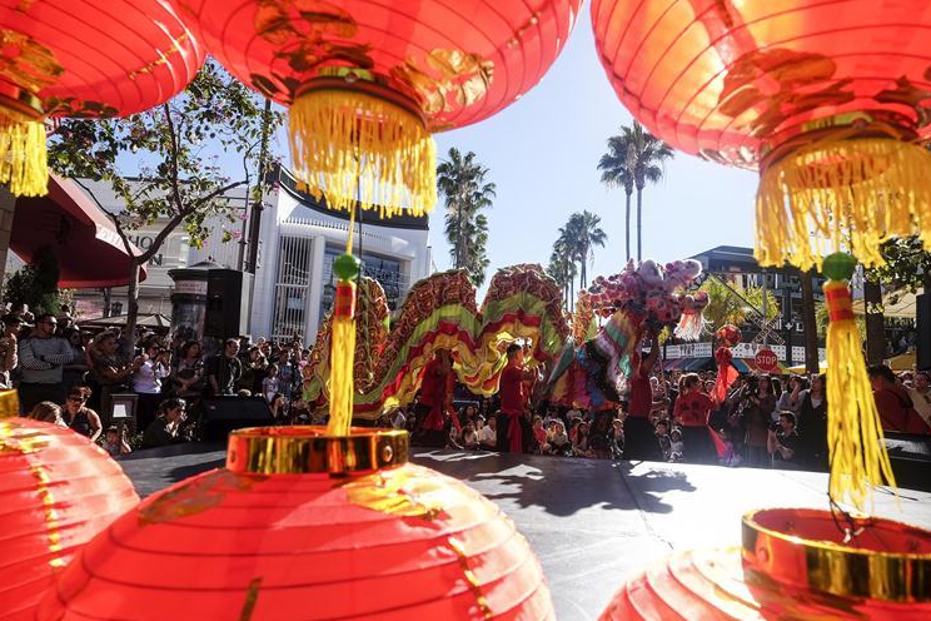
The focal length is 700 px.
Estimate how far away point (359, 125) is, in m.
0.56
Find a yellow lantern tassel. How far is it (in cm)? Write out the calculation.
Pixel: (851, 405)
Endpoints: (834, 254), (861, 510)
Apparent span = √((861 - 834)² + (510 - 254)²) = 257 px
Actual span ≈ 18.4 cm
Depth = focal length × actual span / apparent span = 700 × 18.4 / 257 = 50.1 cm
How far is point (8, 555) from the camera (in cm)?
53.9
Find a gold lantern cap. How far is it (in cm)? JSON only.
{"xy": [854, 559], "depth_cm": 46.2}
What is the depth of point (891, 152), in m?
0.52
